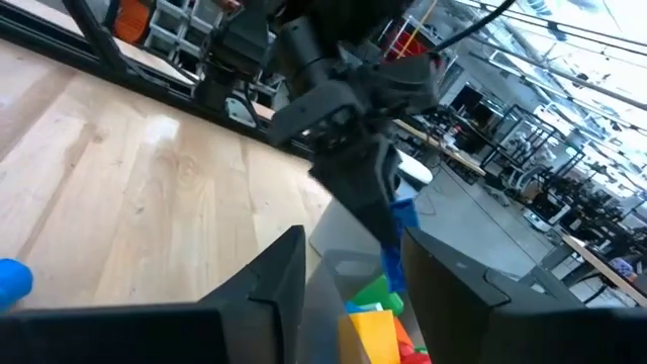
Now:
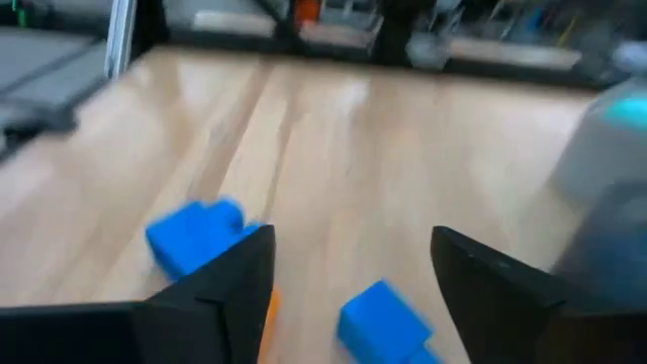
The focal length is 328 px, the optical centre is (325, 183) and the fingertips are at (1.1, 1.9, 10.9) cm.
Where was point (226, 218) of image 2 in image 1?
out of view
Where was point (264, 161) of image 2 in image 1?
[38, 183]
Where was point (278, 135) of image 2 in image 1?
[64, 155]
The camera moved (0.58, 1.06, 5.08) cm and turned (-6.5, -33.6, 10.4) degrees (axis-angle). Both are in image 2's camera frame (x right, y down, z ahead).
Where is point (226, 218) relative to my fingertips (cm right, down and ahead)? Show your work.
In image 1: out of view, so can't triangulate
Depth: about 20.9 cm
Right of the camera = (x - centre x) * depth / focal length = (226 - 325) * 20.9 / 328 = -6.3 cm
Down from the camera = (y - centre y) * depth / focal length = (218 - 183) * 20.9 / 328 = 2.2 cm
Offset = (right, down, depth) - fingertips = (-6.3, 2.2, 20.9) - (1.1, 1.9, 10.9) = (-7.4, 0.3, 10.0) cm
Between the fingers? no
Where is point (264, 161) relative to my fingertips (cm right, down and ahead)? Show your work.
In image 1: (38, 183)
Lens distortion: small, but there's too little parallax to triangulate reliably
Depth: about 31.0 cm
Right of the camera = (x - centre x) * depth / focal length = (264 - 325) * 31.0 / 328 = -5.8 cm
Down from the camera = (y - centre y) * depth / focal length = (161 - 183) * 31.0 / 328 = -2.1 cm
Offset = (right, down, depth) - fingertips = (-5.8, -2.1, 31.0) - (1.1, 1.9, 10.9) = (-6.9, -4.0, 20.1) cm
Between the fingers? no
